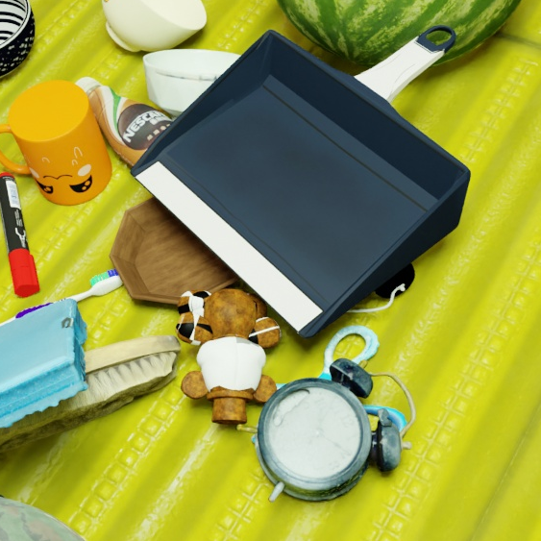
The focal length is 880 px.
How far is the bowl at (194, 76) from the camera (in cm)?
87.1
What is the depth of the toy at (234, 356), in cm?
70.6
